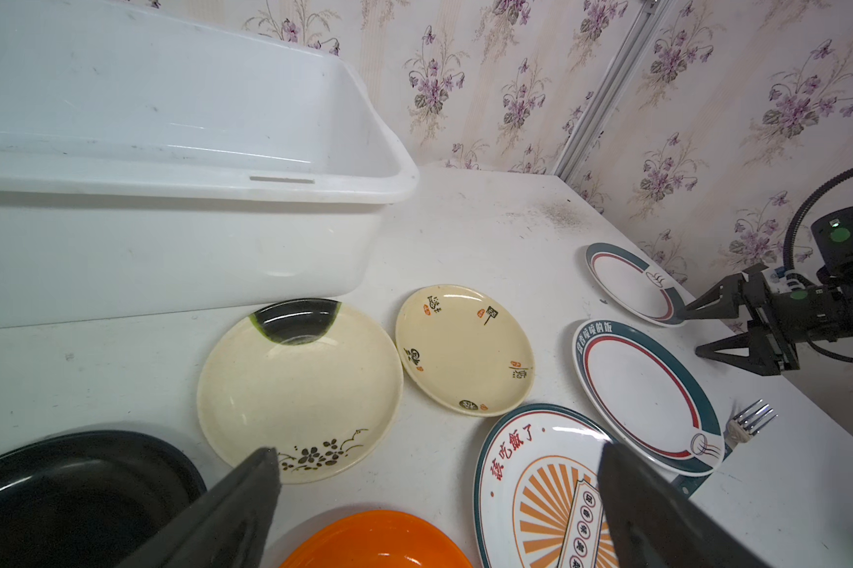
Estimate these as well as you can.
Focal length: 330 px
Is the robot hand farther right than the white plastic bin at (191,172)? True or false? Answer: True.
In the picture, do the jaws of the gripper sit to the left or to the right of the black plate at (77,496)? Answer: Right.
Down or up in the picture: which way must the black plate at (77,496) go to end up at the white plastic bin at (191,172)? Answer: Up.
